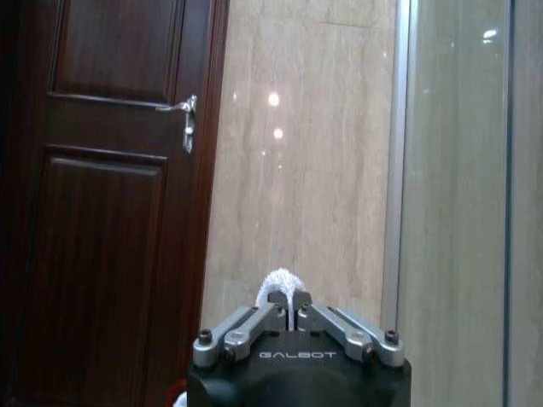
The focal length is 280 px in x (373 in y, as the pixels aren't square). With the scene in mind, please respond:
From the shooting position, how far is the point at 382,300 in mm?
749

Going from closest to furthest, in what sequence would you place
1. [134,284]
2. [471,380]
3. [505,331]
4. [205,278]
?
[505,331] → [471,380] → [205,278] → [134,284]

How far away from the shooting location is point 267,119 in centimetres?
83.3

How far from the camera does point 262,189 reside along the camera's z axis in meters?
0.814

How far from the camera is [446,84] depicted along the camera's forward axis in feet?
2.004

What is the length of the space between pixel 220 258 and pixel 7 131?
83.6cm

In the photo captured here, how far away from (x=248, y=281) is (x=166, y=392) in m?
0.407

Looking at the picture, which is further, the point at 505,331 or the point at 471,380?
the point at 471,380

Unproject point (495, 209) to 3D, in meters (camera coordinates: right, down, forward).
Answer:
(0.350, 0.007, 0.423)

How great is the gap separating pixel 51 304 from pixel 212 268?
584 mm

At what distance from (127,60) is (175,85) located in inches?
7.44

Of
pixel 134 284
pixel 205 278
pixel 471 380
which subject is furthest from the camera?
pixel 134 284

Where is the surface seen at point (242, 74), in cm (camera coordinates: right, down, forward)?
(-8.7, -29.6, 85.0)

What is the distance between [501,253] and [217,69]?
756 mm

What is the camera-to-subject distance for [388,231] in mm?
762

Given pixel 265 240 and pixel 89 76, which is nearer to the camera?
pixel 265 240

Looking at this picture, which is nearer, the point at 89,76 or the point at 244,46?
the point at 244,46

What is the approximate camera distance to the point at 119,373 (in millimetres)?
894

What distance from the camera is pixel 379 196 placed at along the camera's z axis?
79.4cm

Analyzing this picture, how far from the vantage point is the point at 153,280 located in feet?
2.973

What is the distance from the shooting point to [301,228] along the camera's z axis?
79.7 centimetres

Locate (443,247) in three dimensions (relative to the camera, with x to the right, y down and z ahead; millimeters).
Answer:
(356, 67, 563)

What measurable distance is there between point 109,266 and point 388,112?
961mm
